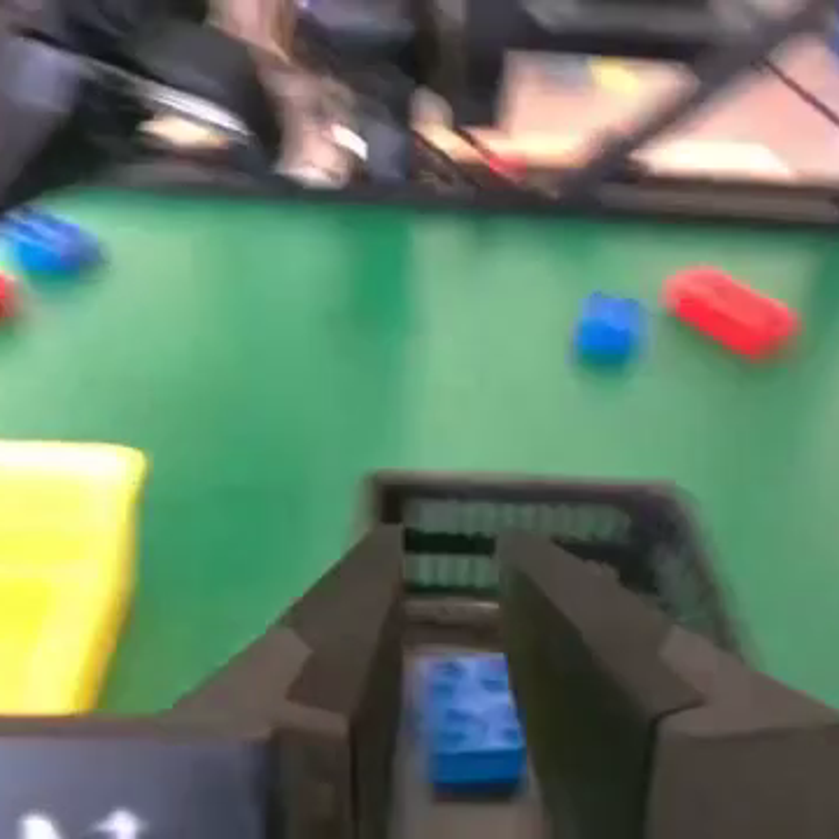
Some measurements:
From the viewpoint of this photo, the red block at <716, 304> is 44.0 cm away.
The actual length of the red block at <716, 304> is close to 7.6 cm.
